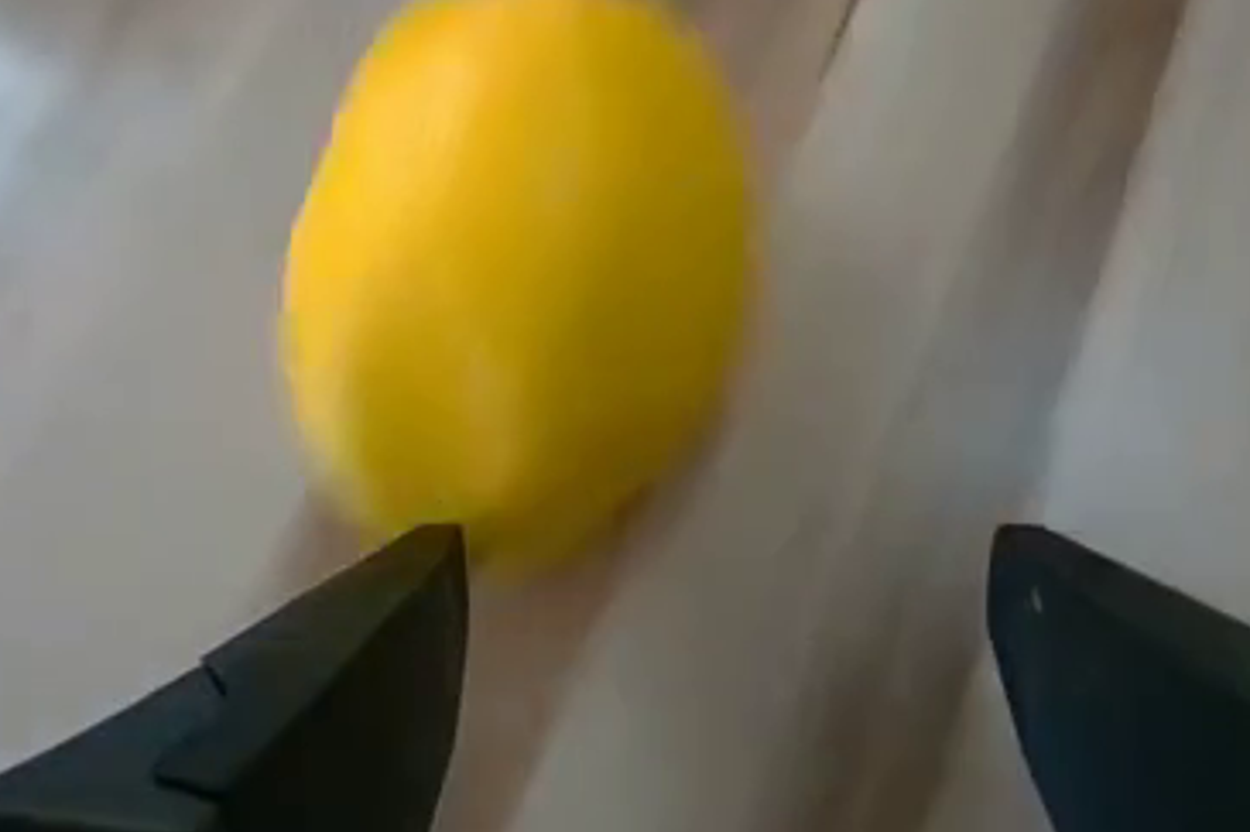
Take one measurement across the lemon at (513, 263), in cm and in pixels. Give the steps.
Physical size: about 5.1 cm
Edges: (309, 193), (746, 343)
Size in the image = sqrt((746 - 309)^2 + (343 - 193)^2) = 462 px
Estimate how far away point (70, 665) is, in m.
0.143
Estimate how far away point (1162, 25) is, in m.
0.150
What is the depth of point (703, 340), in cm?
12.2
